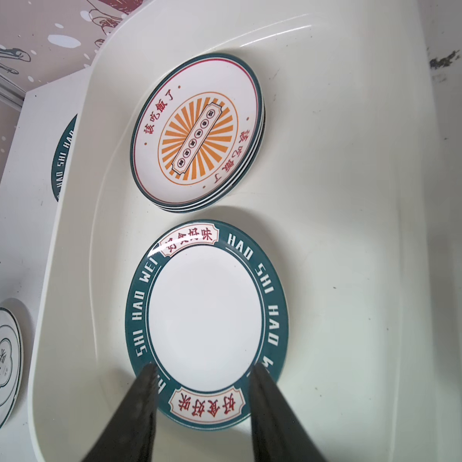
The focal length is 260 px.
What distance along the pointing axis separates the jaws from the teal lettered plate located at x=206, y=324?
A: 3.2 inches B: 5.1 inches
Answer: B
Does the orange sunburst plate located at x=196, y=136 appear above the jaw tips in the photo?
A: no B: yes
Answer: B
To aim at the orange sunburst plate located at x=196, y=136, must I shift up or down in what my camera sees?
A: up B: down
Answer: A
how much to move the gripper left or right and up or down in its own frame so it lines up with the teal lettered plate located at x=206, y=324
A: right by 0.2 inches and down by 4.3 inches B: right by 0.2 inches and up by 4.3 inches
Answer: A
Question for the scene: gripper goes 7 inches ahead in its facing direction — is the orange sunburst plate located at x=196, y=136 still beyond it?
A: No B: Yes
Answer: B
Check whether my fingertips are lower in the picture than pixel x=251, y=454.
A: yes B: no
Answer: B
